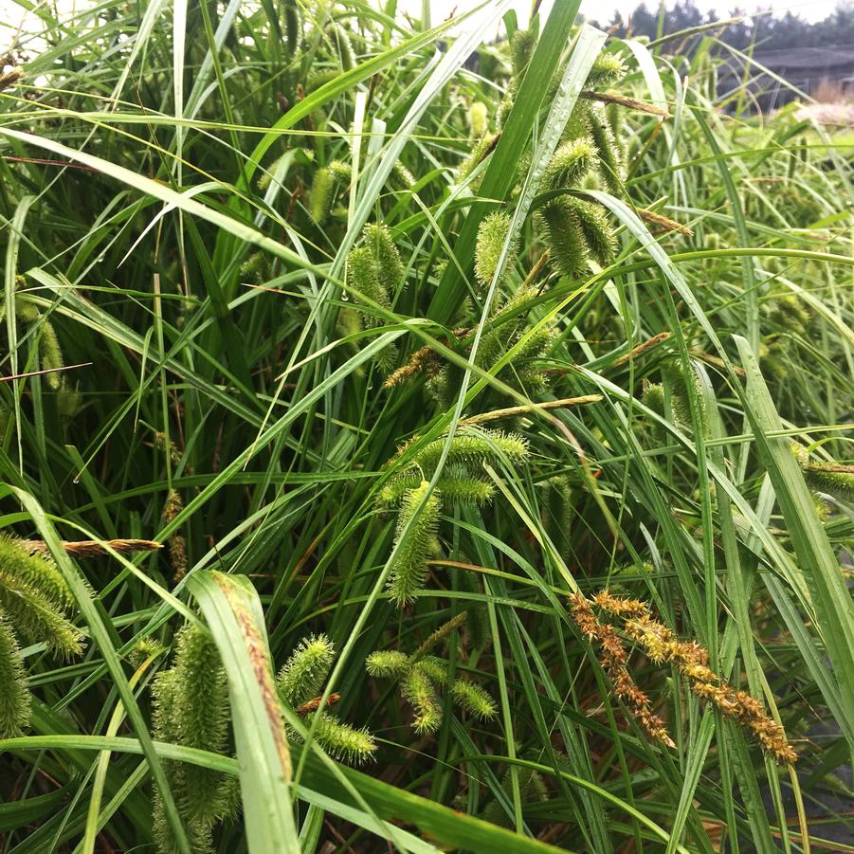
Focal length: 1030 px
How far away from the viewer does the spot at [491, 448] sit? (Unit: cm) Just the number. 34.6
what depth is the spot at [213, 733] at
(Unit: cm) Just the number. 29.7
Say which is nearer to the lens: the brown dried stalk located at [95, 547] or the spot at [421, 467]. brown dried stalk located at [95, 547]
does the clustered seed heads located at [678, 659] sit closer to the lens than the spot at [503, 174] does Yes.
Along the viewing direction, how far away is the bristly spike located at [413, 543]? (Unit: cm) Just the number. 35.0
